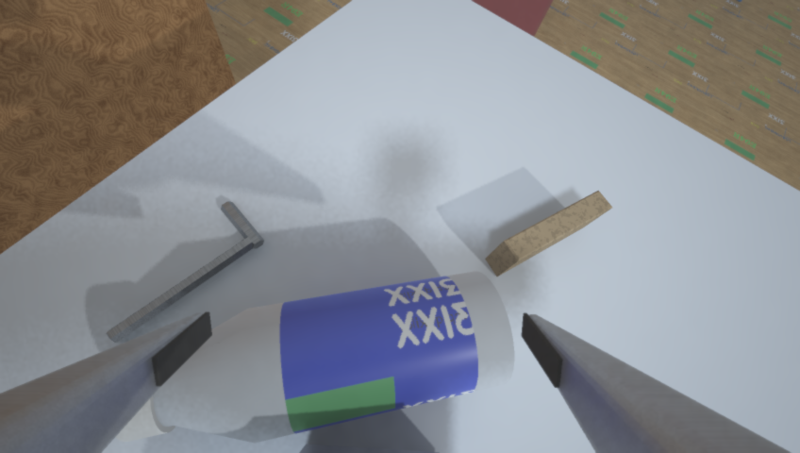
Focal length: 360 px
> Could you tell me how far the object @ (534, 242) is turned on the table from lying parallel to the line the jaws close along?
30°
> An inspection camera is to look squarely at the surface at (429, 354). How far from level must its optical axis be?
72°
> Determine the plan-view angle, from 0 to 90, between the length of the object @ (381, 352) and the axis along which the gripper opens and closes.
12°
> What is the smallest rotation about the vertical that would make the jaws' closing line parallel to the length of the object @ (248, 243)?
43°
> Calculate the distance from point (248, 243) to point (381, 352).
3.8 inches
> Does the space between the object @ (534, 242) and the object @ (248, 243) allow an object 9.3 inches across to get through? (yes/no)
No
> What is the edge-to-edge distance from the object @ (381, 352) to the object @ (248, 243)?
1.0 inches
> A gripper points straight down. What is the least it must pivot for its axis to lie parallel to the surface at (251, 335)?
66°
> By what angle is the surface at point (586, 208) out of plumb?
90°
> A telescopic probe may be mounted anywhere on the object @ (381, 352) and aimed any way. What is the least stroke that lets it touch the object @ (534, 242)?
0.9 inches
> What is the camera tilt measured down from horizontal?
65°
